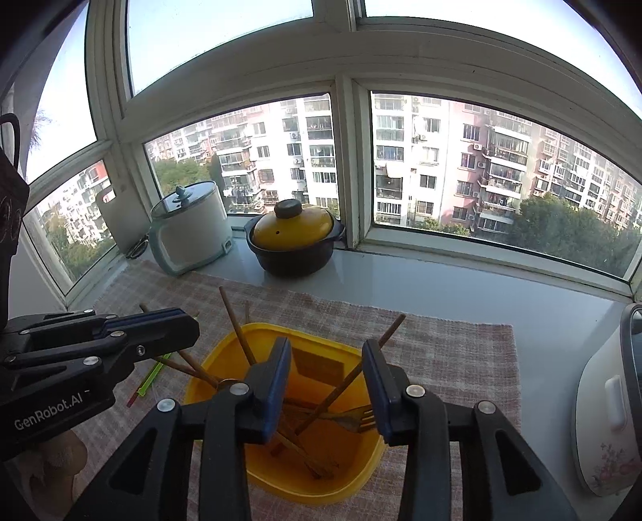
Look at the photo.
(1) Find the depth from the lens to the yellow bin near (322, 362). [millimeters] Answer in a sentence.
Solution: Looking through the camera, the yellow bin near (322, 362) is about 201 millimeters away.
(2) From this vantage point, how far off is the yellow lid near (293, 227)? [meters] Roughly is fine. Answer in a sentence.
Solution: The estimated depth of the yellow lid near (293, 227) from the camera is 0.40 meters.
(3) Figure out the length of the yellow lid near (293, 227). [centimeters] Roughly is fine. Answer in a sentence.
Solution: In the real world, the longest dimension of the yellow lid near (293, 227) is about 14 centimeters.
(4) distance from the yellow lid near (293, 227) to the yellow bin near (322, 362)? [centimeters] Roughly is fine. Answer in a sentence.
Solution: The distance from the yellow lid near (293, 227) to the yellow bin near (322, 362) is 26 centimeters.
